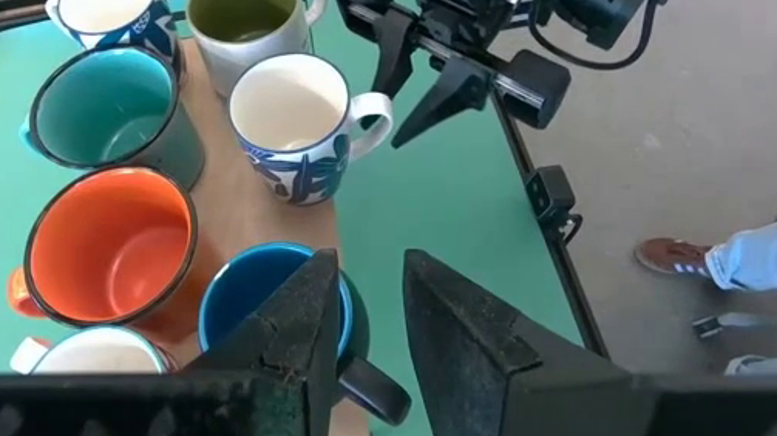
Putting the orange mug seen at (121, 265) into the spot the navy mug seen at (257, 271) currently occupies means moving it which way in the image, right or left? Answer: right
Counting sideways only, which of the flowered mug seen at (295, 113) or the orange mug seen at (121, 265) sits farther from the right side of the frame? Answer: the orange mug
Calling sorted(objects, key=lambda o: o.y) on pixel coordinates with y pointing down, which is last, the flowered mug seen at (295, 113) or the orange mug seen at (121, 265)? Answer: the orange mug
